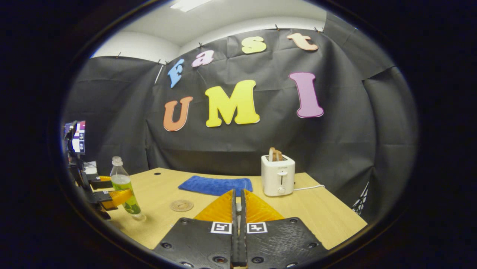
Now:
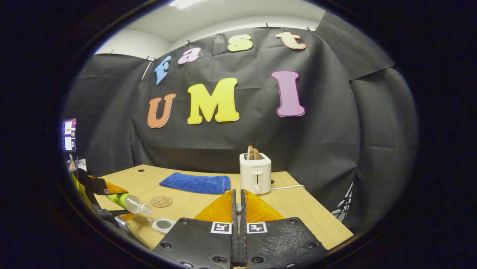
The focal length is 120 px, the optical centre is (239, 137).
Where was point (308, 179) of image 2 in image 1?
[327, 179]
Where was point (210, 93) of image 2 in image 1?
[228, 96]
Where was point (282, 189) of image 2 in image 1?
[304, 190]
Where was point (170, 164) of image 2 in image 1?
[188, 168]
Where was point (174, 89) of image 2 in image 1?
[191, 92]
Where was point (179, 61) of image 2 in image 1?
[193, 64]
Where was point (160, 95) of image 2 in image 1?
[176, 98]
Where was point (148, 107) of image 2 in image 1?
[164, 111]
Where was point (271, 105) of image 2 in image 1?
[291, 106]
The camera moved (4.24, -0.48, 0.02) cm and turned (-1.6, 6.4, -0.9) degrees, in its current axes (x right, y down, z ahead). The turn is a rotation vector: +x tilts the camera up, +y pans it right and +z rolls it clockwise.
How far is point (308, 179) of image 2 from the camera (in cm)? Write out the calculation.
Same point in image 1: (327, 179)
Lens distortion: too large to triangulate
Depth by eye ≈ 56.4 cm
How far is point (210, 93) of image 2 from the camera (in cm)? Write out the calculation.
Same point in image 1: (228, 96)
Lens distortion: too large to triangulate
Depth by eye ≈ 70.5 cm
